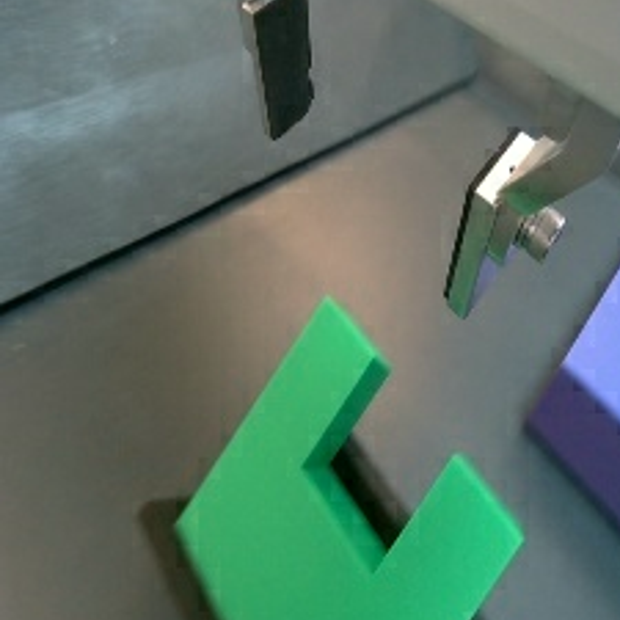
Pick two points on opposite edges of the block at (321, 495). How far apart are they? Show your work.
Actual size ≈ 10.4 cm
Edges: (235, 437), (480, 601)
Size in the image = √((480 − 235)² + (601 − 437)²) = 295 px
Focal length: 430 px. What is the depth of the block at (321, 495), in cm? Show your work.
Depth = focal length × actual size / size in the image = 430 × 10.4 / 295 = 15.2 cm
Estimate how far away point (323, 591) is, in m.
0.157
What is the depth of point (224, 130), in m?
0.338
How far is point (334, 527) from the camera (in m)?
0.160
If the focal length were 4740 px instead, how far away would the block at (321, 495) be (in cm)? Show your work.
Depth = focal length × actual size / size in the image = 4740 × 10.4 / 295 = 167.1 cm
